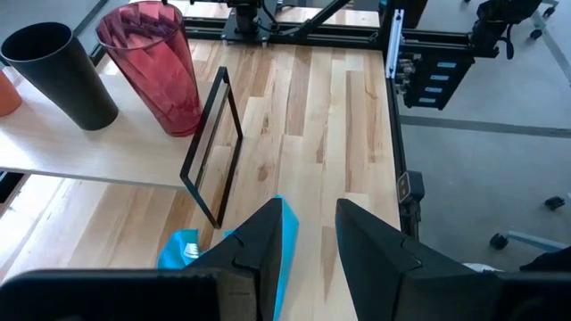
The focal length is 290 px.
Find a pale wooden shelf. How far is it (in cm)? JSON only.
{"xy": [117, 146], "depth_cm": 40.7}
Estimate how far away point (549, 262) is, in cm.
103.8
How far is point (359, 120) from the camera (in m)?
0.624
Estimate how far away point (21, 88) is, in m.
0.469
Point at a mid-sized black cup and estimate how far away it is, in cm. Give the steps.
Location: (58, 76)
Endpoints: (45, 95), (85, 51)
Apparent span = √((85 − 45)² + (95 − 51)²) = 59 px
Actual span ≈ 7.5 cm
Distance = focal length × actual span / apparent span = 290 × 7.5 / 59 = 36.9 cm
